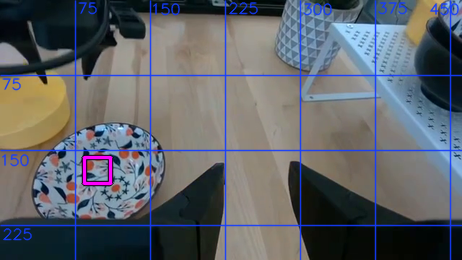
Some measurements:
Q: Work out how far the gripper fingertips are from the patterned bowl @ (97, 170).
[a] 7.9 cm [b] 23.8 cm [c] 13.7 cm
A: [b] 23.8 cm
